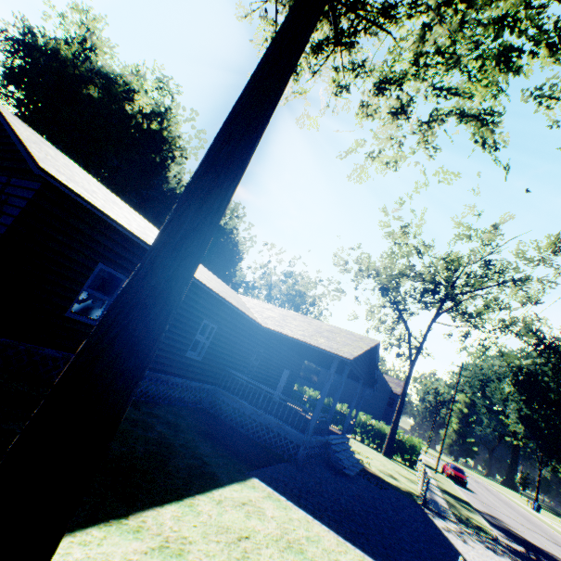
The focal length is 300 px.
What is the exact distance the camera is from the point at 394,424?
90.4ft

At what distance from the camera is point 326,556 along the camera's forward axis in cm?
611

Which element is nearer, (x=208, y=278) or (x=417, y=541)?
(x=417, y=541)

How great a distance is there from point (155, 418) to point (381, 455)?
23.8 m

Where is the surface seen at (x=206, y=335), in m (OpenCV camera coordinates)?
(-3.87, 2.85, 15.44)

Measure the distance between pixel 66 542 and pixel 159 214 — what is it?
4281 centimetres

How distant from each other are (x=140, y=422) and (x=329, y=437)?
9.50m

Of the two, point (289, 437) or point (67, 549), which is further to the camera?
point (289, 437)

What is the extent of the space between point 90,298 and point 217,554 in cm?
1733

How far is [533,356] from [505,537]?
168 ft

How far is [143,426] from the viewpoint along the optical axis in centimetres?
848

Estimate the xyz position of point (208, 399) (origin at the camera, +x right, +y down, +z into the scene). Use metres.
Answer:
(-3.38, 5.54, 13.89)

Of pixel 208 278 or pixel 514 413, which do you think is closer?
pixel 208 278

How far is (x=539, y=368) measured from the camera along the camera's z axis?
55602 mm

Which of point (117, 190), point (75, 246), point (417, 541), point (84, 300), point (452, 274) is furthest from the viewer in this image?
point (117, 190)

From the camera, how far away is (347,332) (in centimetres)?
1731

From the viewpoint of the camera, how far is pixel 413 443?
29.2m

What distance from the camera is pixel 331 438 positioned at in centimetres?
1459

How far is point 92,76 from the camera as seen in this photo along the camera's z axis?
34.6 metres

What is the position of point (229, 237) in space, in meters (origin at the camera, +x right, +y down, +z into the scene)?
(-8.54, -7.12, 49.49)

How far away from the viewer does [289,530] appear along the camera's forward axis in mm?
6452

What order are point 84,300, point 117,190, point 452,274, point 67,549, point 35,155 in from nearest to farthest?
point 67,549
point 35,155
point 84,300
point 452,274
point 117,190

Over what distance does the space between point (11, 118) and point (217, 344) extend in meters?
10.3
